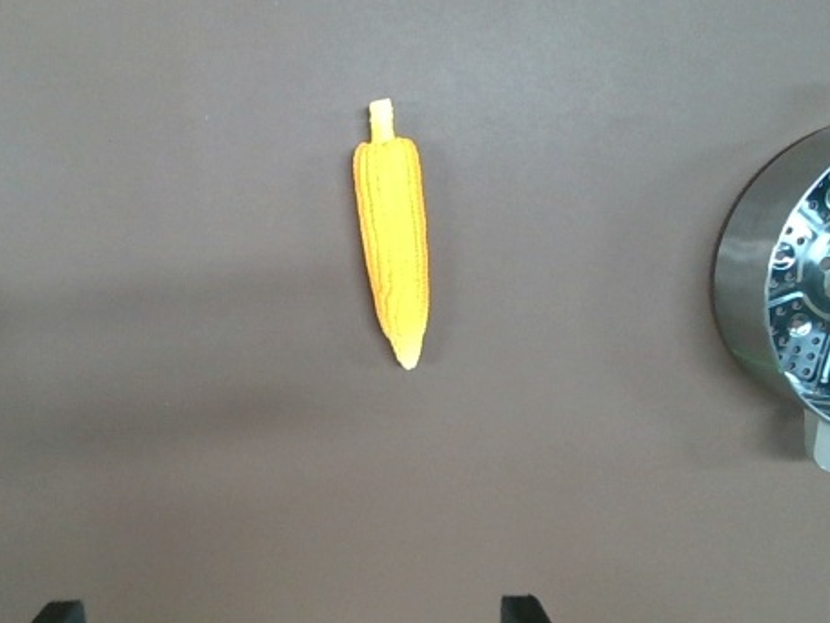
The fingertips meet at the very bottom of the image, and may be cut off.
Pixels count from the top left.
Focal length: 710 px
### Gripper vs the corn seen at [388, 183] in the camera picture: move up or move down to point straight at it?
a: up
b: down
a

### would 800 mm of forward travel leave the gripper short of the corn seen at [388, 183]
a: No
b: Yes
a

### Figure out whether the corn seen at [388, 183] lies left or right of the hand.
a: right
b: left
a

